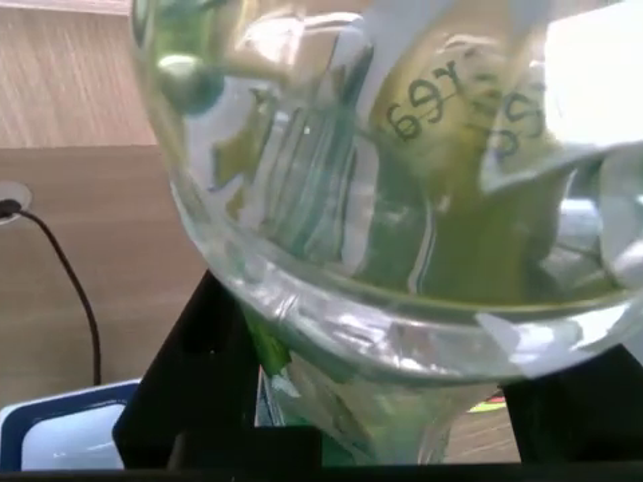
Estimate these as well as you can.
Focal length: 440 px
**ok so the spot at pixel [86, 423] and the spot at pixel [50, 352], which one is further away from the camera in this shot**
the spot at pixel [50, 352]

**For this image, determine the depth of the spot at pixel [93, 453]. (Unit: centimetres) A rough figure will do.**
29 cm

**Depth to the spot at pixel [70, 297], please. (Unit: centimetres) A rough figure will do.**
40 cm

**Give me the depth of the spot at pixel [489, 451]. (Unit: centimetres) A rough figure will do.**
40 cm

**What's the camera's distance to the spot at pixel [16, 342] (centimetres)? A rough figure will do.**
36 cm

**Quick one: depth of the spot at pixel [129, 326] (centimetres)? A rough figure will do.**
39 cm

**Measure the straight-line distance from the spot at pixel [86, 423] to the spot at pixel [129, 326]. (Unit: centimetres) A rough figure will do.**
11 cm

